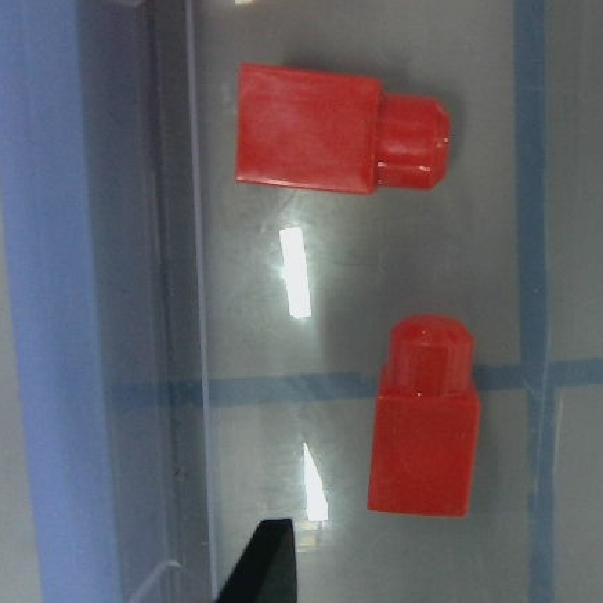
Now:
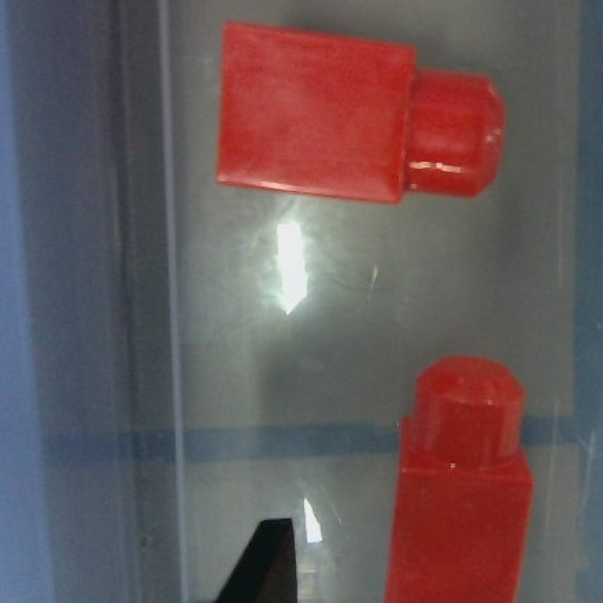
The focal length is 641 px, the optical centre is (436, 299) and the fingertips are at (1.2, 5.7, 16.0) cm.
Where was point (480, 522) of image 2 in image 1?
[438, 436]
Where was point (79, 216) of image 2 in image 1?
[128, 209]
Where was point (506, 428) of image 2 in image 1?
[459, 364]
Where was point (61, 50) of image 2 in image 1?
[115, 82]
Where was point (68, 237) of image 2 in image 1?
[121, 225]
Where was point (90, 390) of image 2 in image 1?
[137, 347]
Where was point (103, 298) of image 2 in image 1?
[145, 273]
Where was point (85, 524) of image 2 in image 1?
[134, 453]
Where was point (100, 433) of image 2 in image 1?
[144, 383]
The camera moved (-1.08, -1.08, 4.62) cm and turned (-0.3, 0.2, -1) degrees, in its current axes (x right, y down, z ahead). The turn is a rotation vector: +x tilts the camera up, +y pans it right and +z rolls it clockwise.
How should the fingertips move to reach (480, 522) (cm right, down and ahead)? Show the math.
In image 1: (438, 436)
Lens distortion: small
Corrected for the turn = (438, 436) rotated by (0.3, -0.2, 1) degrees = (433, 432)
Parallax in y = 432 - 522 = -90 px
Pixels from centre = 432 - 299 = 133 px
Depth = (focal length * move down - pixels from centre * move ahead) / parallax = (641 * (-1.08) - 133 * 4.62) / (-90) = (-692.28 - 614.46) / (-90) = -1306.74 / (-90) = 14.5 cm
Right of the camera = (x - centre x) * depth / focal length = (480 - 436) * 14.5 / 641 = 1.0 cm
Down from the camera = (y - centre y) * depth / focal length = (522 - 299) * 14.5 / 641 = 5.0 cm
From the fingertips = (right, down, depth) - fingertips = (1.0, 5.0, 14.5) - (1.2, 5.7, 16.0) = (-0.2, -0.7, -1.5) cm
If I closed now, would that point be between the fingertips? yes
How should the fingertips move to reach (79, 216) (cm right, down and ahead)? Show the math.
In image 1: (128, 209)
Lens distortion: small
Corrected for the turn = (128, 209) rotated by (0.3, -0.2, 1) degrees = (127, 200)
Parallax in x = 127 - 79 = 48 px
Pixels from centre = 127 - 436 = -309 px
Depth = (focal length * move right - pixels from centre * move ahead) / parallax = (641 * (-1.08) - (-309) * 4.62) / 48 = (-692.28 - (-1427.58)) / 48 = 735.3 / 48 = 15.3 cm
Right of the camera = (x - centre x) * depth / focal length = (79 - 436) * 15.3 / 641 = -8.5 cm
Down from the camera = (y - centre y) * depth / focal length = (216 - 299) * 15.3 / 641 = -2.0 cm
From the fingertips = (right, down, depth) - fingertips = (-8.5, -2.0, 15.3) - (1.2, 5.7, 16.0) = (-9.7, -7.7, -0.7) cm
If I closed now, would that point be between the fingertips? no
